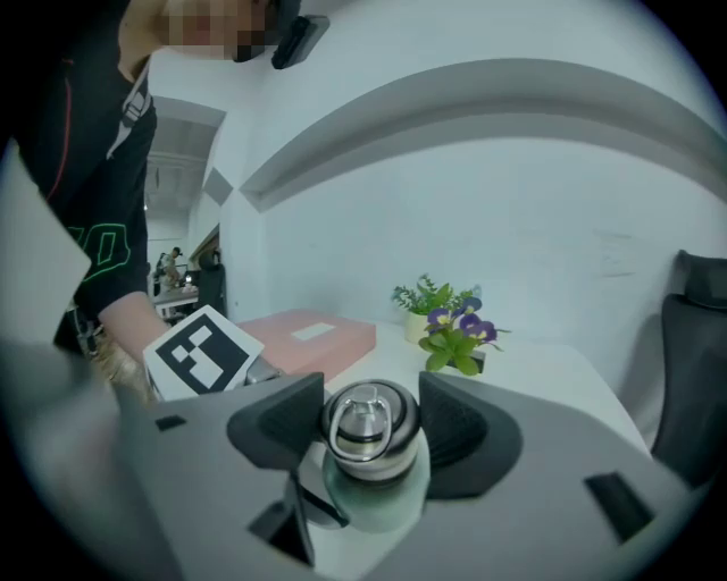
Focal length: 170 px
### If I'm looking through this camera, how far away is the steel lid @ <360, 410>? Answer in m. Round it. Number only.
0.08

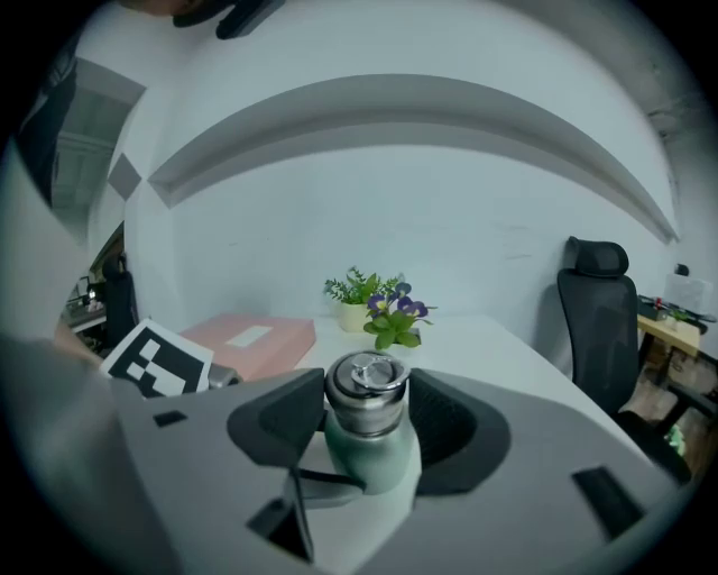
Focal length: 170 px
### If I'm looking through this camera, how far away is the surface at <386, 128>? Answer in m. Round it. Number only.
0.43

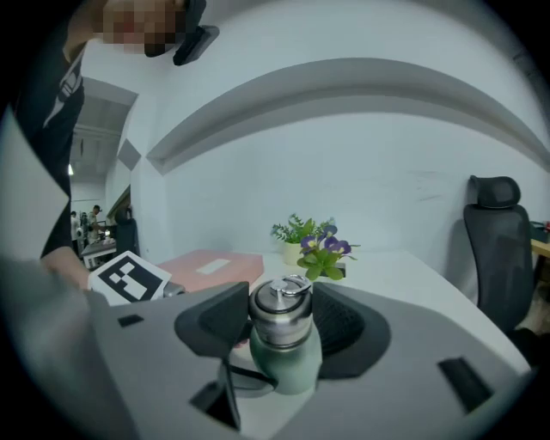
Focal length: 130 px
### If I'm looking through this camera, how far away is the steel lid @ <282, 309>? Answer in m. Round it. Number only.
0.09

